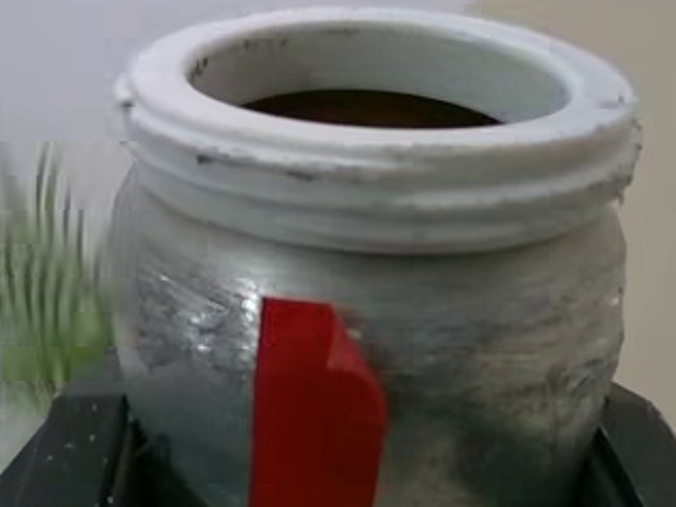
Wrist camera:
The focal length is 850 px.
estimated depth of the spot at 403,255: 59 millimeters
estimated depth of the spot at 232,469: 64 millimeters
estimated depth of the spot at 544,264: 62 millimeters
estimated depth of the spot at 467,379: 61 millimeters
